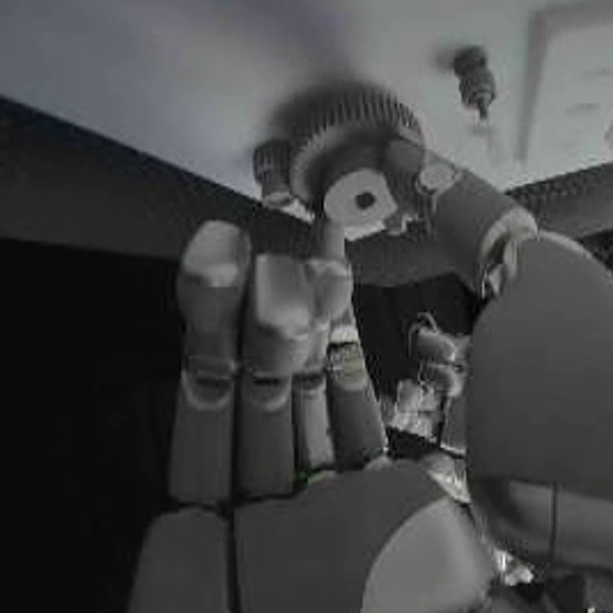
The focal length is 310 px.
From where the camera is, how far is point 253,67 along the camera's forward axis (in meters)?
0.094

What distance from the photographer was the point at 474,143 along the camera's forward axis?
144 millimetres

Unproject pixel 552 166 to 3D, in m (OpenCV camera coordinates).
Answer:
(0.173, -0.083, 0.164)

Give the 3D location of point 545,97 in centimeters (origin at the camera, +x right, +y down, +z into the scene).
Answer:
(10.1, -7.6, 9.5)

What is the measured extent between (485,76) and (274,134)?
8.9cm

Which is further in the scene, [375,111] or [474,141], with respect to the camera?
[474,141]

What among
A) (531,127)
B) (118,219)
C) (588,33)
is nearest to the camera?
(588,33)

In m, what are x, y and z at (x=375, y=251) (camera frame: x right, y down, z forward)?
(0.082, -0.054, 0.364)

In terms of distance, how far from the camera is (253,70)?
95mm

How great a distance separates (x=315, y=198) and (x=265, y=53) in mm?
59

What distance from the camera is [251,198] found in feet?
0.639

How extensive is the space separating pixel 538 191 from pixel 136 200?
32.1cm

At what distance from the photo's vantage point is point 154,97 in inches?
3.89

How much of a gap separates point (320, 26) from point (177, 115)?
6.3 centimetres

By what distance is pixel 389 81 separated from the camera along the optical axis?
4.08 inches

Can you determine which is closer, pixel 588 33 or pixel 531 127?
pixel 588 33

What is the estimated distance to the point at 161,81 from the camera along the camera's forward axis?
9.3 centimetres

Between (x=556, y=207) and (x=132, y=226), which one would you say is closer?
(x=132, y=226)

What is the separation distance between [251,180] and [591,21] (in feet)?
0.544

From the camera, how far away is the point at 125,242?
8.75 inches

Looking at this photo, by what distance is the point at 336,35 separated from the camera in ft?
0.275

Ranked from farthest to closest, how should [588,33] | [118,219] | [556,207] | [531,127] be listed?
[556,207]
[118,219]
[531,127]
[588,33]

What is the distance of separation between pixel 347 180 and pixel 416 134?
0.110 ft
